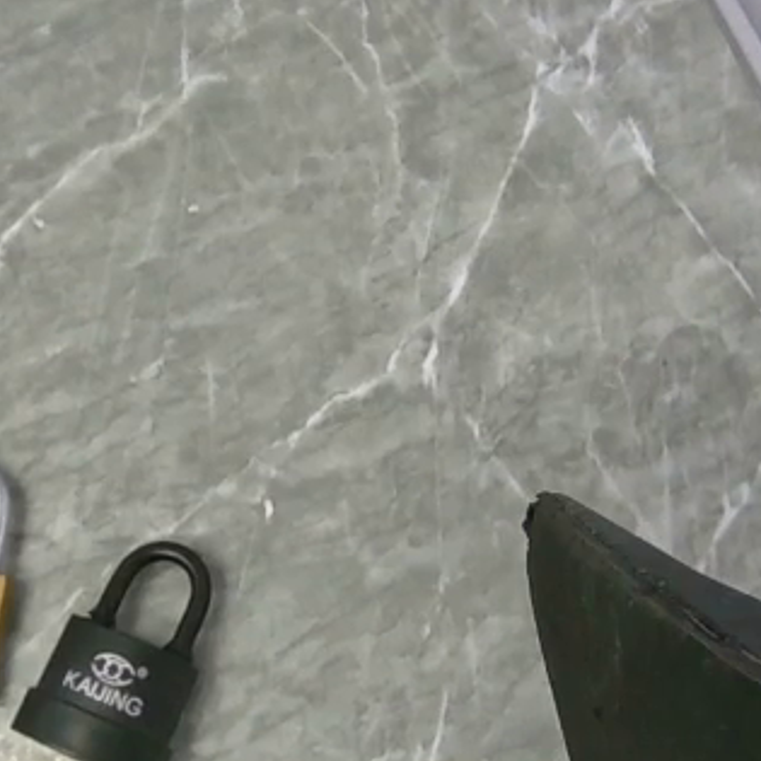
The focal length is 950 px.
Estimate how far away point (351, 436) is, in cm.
40.0
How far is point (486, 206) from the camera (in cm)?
43.3
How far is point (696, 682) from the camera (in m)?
0.09
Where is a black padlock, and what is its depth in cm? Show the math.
Location: (107, 701)
Edges: (81, 759), (187, 548)
Span in the image = sqrt((187 - 81)**2 + (759 - 548)**2) = 236 px
Physical span ~ 8.7 cm
Distance = focal length * physical span / span in the image = 950 * 8.7 / 236 = 35.0 cm
